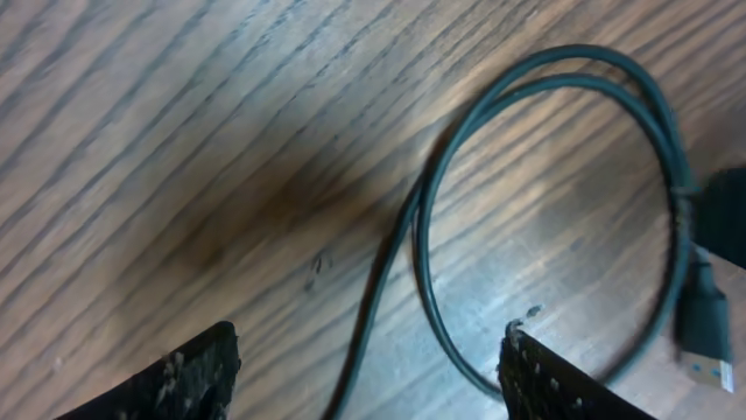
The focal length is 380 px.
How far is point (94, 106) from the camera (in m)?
0.104
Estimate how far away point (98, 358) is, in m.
0.117
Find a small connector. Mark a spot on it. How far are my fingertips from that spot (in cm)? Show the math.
Where the fingertips would meet: at (371, 345), depth ≈ 9.5 cm
Small connector: at (703, 334), depth ≈ 14.4 cm
Forward = object depth − fingertip depth = 14.4 − 9.5 = 4.9 cm
Right of the fingertips ≈ 12.7 cm
Down from the fingertips ≈ 1.4 cm
Distance = √(forward² + right² + down²) = √(4.9² + 12.7² + 1.4²) = 13.7 cm
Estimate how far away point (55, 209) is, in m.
0.107
